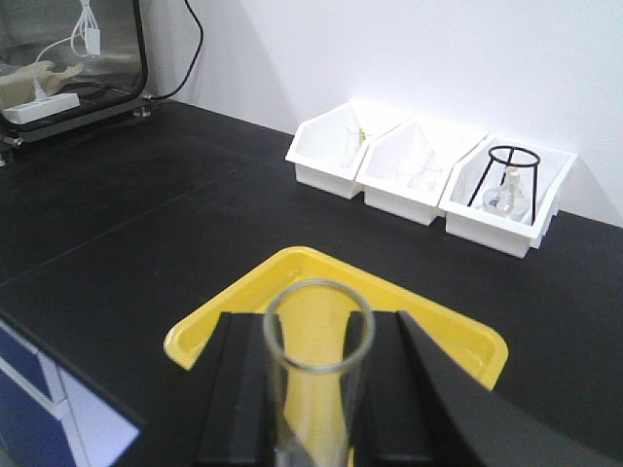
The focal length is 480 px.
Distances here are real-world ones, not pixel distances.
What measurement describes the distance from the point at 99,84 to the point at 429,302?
0.98m

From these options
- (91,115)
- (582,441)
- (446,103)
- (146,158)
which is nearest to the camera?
(582,441)

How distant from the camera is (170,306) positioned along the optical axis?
0.66 m

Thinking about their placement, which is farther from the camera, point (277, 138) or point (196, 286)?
point (277, 138)

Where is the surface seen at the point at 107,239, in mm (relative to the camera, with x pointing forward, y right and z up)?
(793, -334, -37)

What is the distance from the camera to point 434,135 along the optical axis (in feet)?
3.30

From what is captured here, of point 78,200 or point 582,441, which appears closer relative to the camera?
point 582,441

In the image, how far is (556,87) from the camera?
849 mm

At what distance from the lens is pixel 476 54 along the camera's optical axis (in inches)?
35.59

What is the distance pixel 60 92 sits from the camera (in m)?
1.15

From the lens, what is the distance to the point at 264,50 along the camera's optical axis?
117.6 centimetres

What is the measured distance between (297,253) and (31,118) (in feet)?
2.50

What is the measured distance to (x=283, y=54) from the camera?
1.15 m

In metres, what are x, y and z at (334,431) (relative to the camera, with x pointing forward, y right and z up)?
(0.092, 0.004, -0.041)

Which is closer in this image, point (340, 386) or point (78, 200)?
point (340, 386)

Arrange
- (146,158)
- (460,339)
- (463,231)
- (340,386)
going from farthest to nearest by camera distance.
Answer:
(146,158)
(463,231)
(460,339)
(340,386)

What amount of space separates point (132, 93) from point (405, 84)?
2.299 ft

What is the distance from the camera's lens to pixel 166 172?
1016 mm

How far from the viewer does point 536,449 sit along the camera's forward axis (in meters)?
0.07

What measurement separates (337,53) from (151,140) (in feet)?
1.60

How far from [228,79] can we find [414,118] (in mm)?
538

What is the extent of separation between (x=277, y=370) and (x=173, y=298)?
0.62m

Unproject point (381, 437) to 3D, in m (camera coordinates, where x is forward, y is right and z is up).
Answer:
(0.079, 0.011, -0.036)
